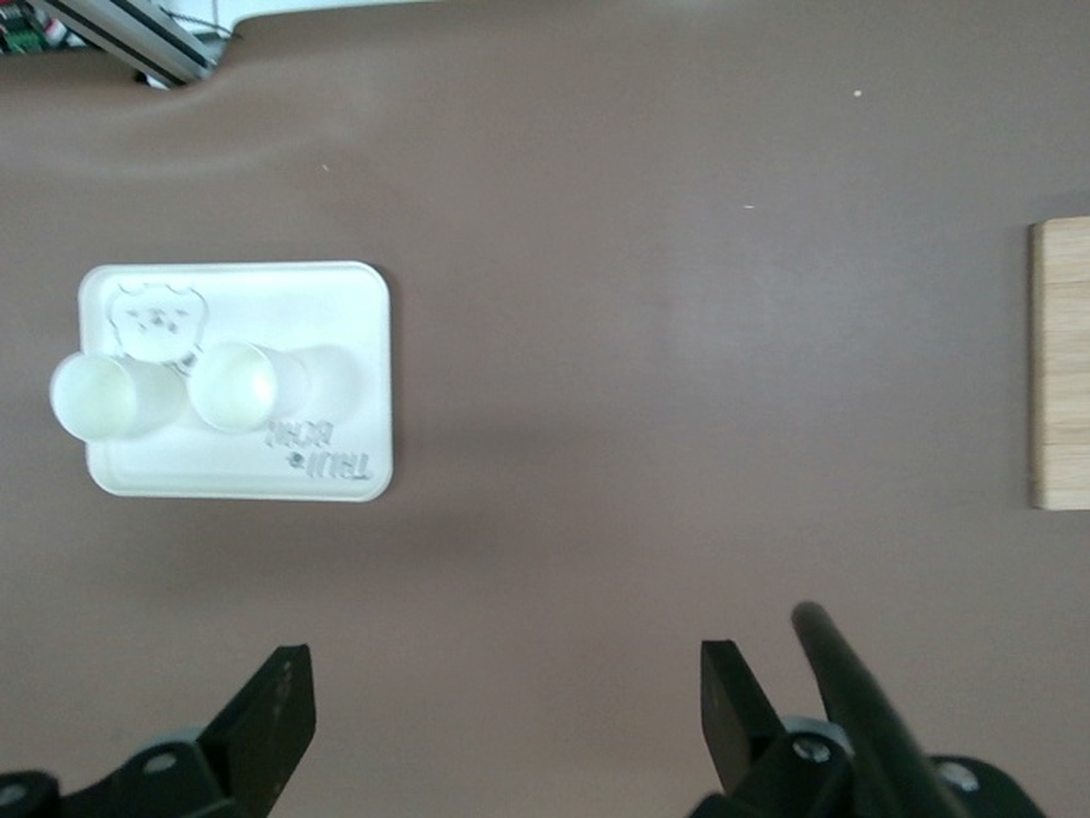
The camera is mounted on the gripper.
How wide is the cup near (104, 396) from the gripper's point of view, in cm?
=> 6.9
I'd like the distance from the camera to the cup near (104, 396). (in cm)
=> 55.8
